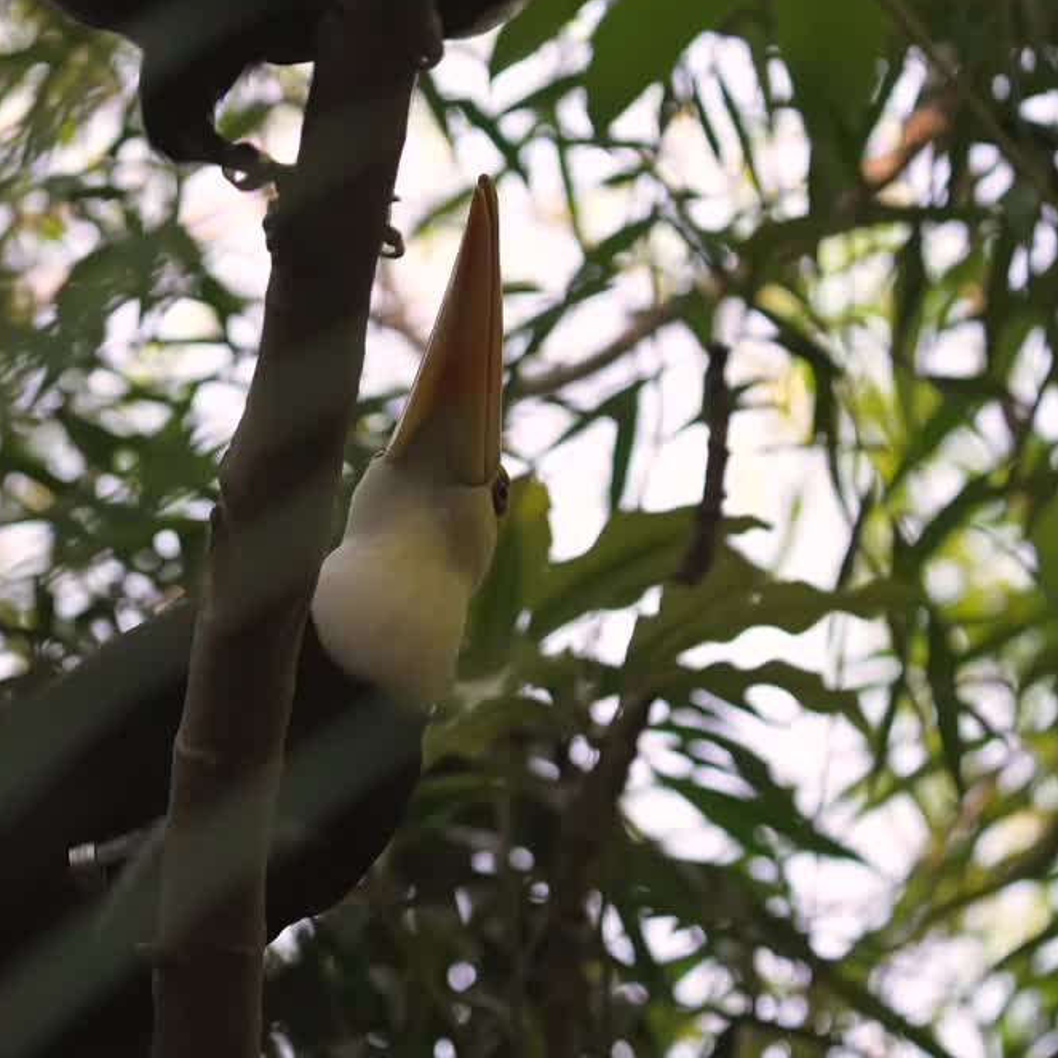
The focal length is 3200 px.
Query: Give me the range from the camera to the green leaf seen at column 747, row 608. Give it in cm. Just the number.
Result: 162.2
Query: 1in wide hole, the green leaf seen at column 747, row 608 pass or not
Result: No
